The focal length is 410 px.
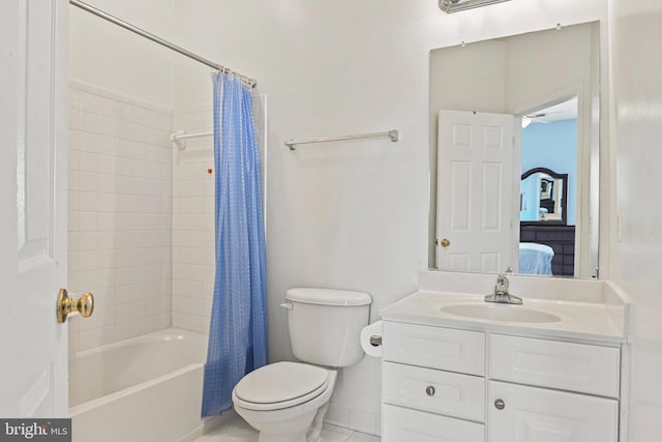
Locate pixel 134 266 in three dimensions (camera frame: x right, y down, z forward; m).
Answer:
(-1.20, 0.28, 2.53)

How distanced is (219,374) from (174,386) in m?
0.24

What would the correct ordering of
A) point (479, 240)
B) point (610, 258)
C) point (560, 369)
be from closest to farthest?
point (560, 369) < point (610, 258) < point (479, 240)

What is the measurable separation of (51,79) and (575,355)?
156cm

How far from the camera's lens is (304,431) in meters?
1.91

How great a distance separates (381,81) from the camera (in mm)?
2166

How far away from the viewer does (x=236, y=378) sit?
2.19 m

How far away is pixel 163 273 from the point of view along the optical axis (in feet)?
8.94

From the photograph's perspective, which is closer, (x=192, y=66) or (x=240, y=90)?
(x=240, y=90)

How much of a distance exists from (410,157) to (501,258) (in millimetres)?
655

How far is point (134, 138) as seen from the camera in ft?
8.26

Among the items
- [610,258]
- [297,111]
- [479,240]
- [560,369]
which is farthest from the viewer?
[297,111]

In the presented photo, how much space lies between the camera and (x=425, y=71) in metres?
2.06

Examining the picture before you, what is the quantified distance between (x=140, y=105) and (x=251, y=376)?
1761mm

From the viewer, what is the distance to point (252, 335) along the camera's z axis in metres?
2.33

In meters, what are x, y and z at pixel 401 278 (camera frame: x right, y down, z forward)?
(0.36, 0.30, 2.11)

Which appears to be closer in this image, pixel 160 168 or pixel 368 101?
pixel 368 101

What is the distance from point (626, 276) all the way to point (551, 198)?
2.11 feet

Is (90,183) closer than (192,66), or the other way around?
(90,183)

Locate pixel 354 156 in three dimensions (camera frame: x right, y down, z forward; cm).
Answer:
(13, -35, 224)

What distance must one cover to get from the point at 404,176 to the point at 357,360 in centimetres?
99

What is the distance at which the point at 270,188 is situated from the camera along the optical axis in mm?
2477

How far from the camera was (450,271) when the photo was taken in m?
2.00
